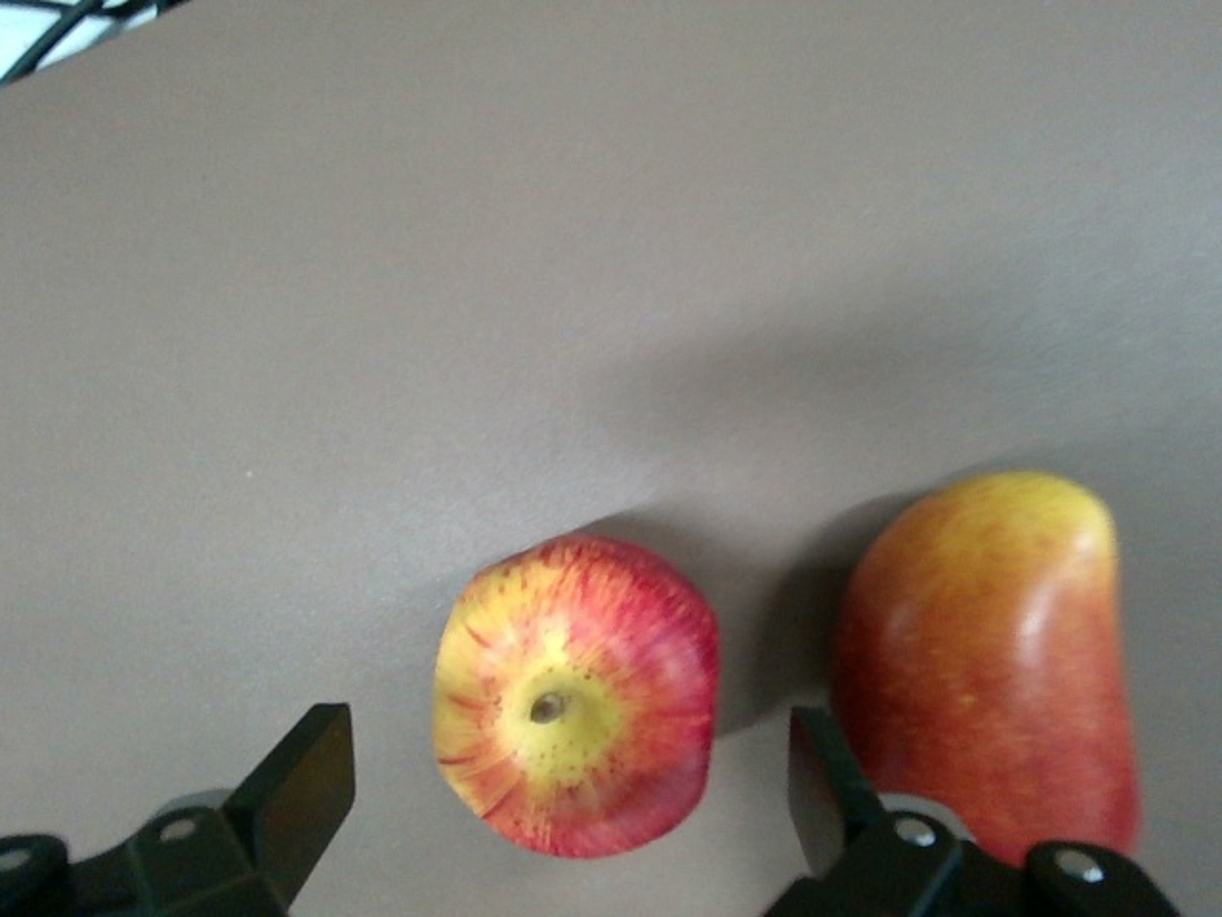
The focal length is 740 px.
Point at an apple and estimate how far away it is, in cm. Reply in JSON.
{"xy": [575, 698], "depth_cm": 15.5}
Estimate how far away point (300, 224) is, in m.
0.23
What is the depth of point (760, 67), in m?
0.21
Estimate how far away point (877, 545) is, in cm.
18.1
